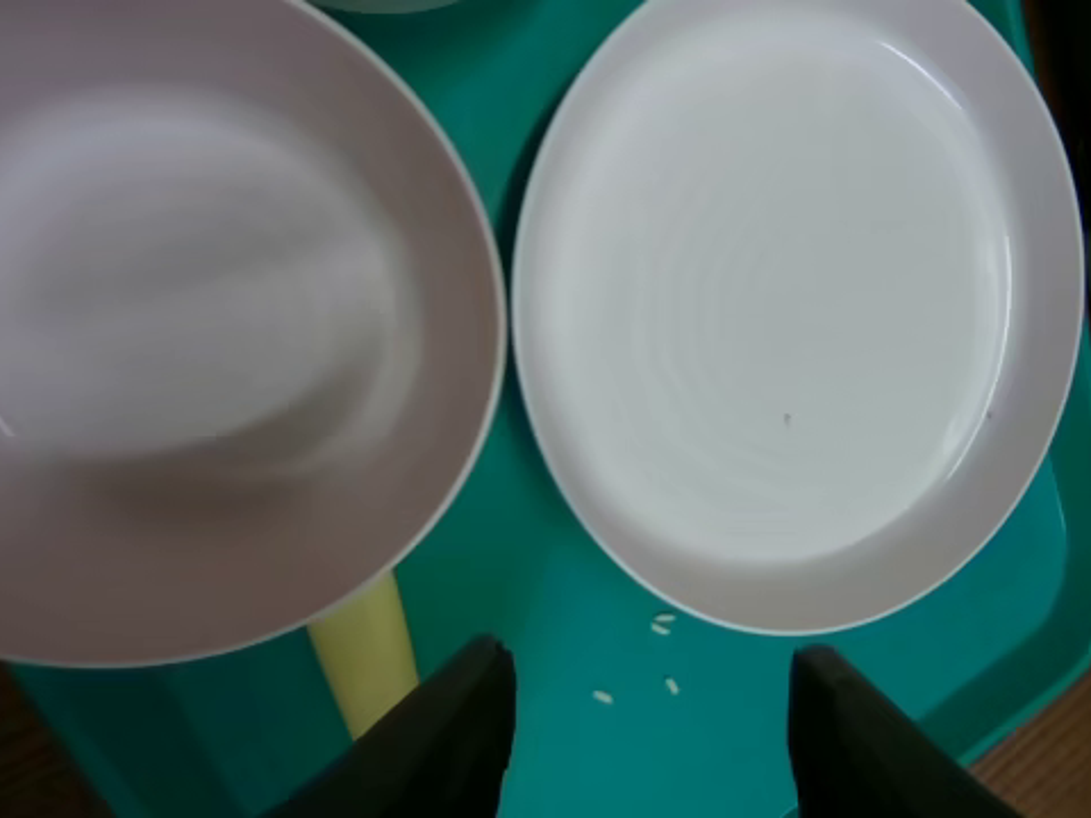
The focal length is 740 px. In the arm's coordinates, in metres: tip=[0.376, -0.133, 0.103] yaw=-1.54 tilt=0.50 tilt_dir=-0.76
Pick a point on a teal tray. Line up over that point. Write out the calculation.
Teal tray: pixel (201, 737)
Going straight down, the gripper lands at: (504, 496)
Offset right in the picture ~ -0.073 m
Offset up in the picture ~ -0.053 m
Picture right, in the arm's axes = (cos(yaw), sin(yaw)) = (cos(-1.54), sin(-1.54)) = (0.031, -1.000)
Picture up, in the arm's axes = (-sin(yaw), cos(yaw)) = (1.000, 0.031)
Move = offset right * picture right + offset up * picture up = -0.073 * (0.031, -1.000) + (-0.053) * (1.000, 0.031) = (-0.055, 0.071) m
Target = tip + move = (0.376, -0.133) + (-0.055, 0.071) = (0.321, -0.062) m
Distance to move = sqrt((-0.055)**2 + 0.071**2) = 0.090 m
Lined up before the move (within 0.02 m)? 0.090 >= 0.02, so no
